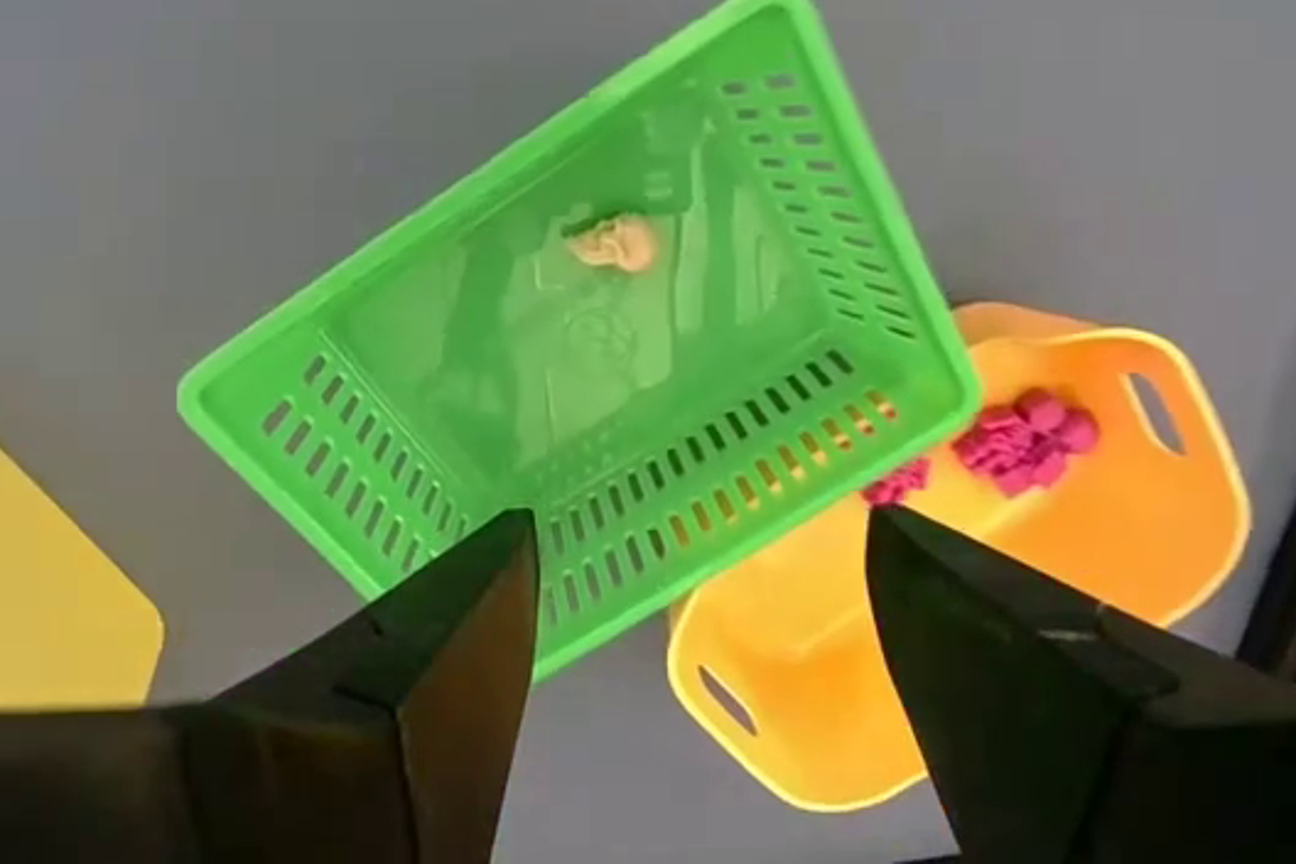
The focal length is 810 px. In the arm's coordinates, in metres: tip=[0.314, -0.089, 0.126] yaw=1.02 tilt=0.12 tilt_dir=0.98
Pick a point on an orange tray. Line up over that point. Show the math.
Orange tray: at (1132, 531)
Spot straight below the gripper: (609, 323)
Offset right in the picture ≈ 0.161 m
Offset up in the picture ≈ -0.065 m
Picture right, in the arm's axes = (cos(yaw), sin(yaw)) = (cos(1.02), sin(1.02)) = (0.523, 0.852)
Picture up, in the arm's axes = (-sin(yaw), cos(yaw)) = (-0.852, 0.523)
Move = offset right × picture right + offset up × picture up = 0.161 × (0.523, 0.852) + (-0.065) × (-0.852, 0.523) = (0.140, 0.103) m
Target = tip + move = (0.314, -0.089) + (0.140, 0.103) = (0.454, 0.014) m
Length of the move = √(0.140² + 0.103²) = 0.174 m
Lined up already (within 0.02 m)? 0.174 ≥ 0.02, so no
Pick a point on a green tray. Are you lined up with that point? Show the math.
Green tray: at (668, 401)
Spot straight below the gripper: (609, 323)
Offset right in the picture ≈ 0.018 m
Offset up in the picture ≈ -0.025 m
Picture right, in the arm's axes = (cos(yaw), sin(yaw)) = (cos(1.02), sin(1.02)) = (0.523, 0.852)
Picture up, in the arm's axes = (-sin(yaw), cos(yaw)) = (-0.852, 0.523)
Move = offset right × picture right + offset up × picture up = 0.018 × (0.523, 0.852) + (-0.025) × (-0.852, 0.523) = (0.031, 0.002) m
Target = tip + move = (0.314, -0.089) + (0.031, 0.002) = (0.345, -0.087) m
Length of the move = √(0.031² + 0.002²) = 0.031 m
Lined up (within 0.02 m)? 0.031 ≥ 0.02, so no
